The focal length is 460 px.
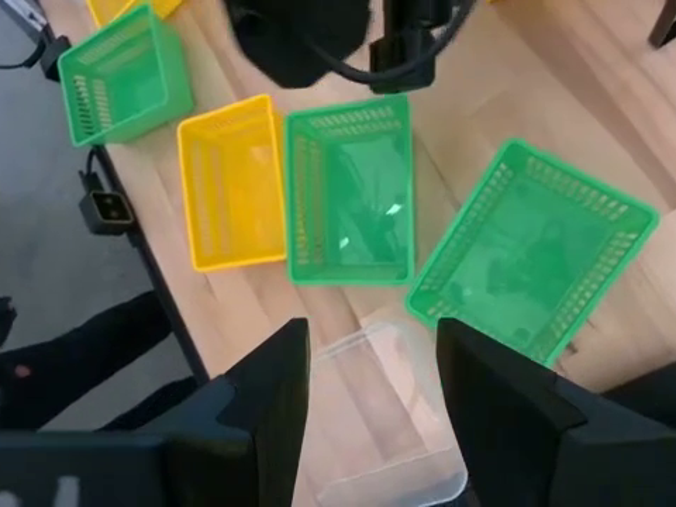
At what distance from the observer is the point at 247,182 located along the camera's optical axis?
1.618ft

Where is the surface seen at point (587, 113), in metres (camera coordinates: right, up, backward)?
(0.199, 0.111, -0.363)

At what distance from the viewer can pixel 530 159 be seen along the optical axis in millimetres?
341

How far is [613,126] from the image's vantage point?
356 mm

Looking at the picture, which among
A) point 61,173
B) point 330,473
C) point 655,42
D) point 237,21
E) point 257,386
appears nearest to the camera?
point 257,386

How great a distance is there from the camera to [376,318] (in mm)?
438

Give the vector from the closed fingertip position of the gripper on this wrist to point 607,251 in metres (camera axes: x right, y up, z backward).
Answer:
(0.197, 0.021, -0.241)

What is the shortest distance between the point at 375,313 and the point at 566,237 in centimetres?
17.9

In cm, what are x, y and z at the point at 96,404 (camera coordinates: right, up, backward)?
(-91.7, -57.5, -171.9)

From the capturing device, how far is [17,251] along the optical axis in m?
1.991

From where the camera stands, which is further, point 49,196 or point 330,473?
point 49,196

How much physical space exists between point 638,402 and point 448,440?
15.6cm

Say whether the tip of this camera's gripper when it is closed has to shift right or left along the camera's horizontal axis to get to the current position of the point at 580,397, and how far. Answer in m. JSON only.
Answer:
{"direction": "right", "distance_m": 0.026}

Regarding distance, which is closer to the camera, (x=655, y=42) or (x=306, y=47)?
(x=306, y=47)

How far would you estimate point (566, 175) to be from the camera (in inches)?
12.83

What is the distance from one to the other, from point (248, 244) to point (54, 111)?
6.063ft

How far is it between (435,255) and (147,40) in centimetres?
42.0

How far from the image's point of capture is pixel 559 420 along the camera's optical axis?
61 millimetres

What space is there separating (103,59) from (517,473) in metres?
0.627

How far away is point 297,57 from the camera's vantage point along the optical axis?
0.207 meters

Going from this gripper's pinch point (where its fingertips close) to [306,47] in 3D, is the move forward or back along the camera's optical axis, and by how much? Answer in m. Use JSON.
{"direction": "forward", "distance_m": 0.096}

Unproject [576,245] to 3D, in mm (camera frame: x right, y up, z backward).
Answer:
(191, 6, -365)

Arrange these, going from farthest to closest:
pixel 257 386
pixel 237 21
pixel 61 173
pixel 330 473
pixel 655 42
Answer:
pixel 61 173, pixel 330 473, pixel 655 42, pixel 237 21, pixel 257 386

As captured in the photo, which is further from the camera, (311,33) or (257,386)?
(311,33)

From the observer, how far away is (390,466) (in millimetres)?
433

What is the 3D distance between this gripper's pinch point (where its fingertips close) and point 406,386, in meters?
0.339

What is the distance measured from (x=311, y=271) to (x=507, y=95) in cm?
22.8
